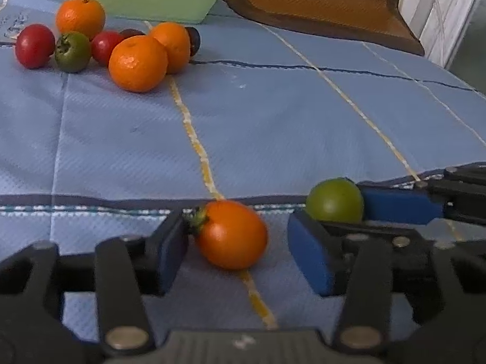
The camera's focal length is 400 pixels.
Q1. The green tomato at 73,53 — depth? Tell me briefly.
A1. The green tomato at 73,53 lies at roughly 23.8 centimeters from the camera.

Q2. How far does the orange tomato at 232,238 lie from the point of view of this shot? Tell me briefly.
A2. The camera sees the orange tomato at 232,238 at a depth of 14.2 centimeters.

Q3. the orange tomato at 232,238, width
Tell me briefly.
A3. Measured across, the orange tomato at 232,238 comes to 2.8 centimeters.

